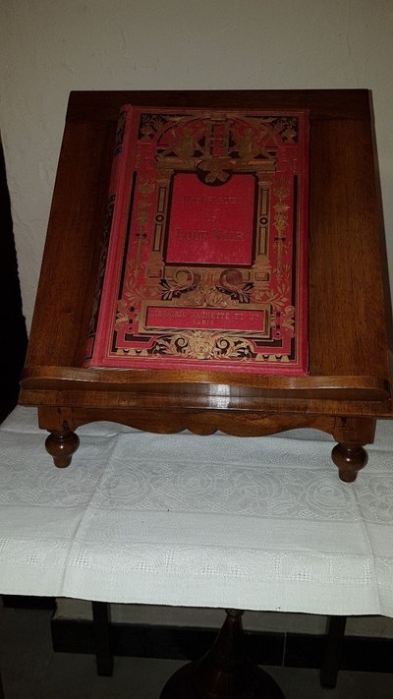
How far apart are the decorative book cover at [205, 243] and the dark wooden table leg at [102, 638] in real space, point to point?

I get 561 millimetres.

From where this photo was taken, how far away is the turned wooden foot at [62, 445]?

I'd estimate 884 millimetres.

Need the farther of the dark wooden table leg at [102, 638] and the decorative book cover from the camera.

My answer is the dark wooden table leg.

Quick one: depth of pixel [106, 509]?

Roughly 850 millimetres from the viewpoint.

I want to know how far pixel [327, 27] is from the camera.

About 1030 millimetres from the camera.

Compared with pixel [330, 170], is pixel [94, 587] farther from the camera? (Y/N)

N

